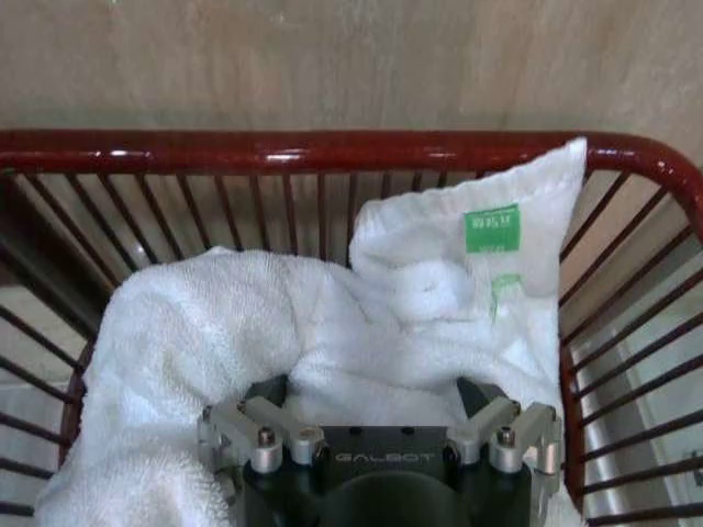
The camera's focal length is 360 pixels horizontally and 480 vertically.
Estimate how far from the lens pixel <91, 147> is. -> 181 millimetres
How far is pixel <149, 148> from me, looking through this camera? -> 185 millimetres
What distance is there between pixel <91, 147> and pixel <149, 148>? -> 28 millimetres
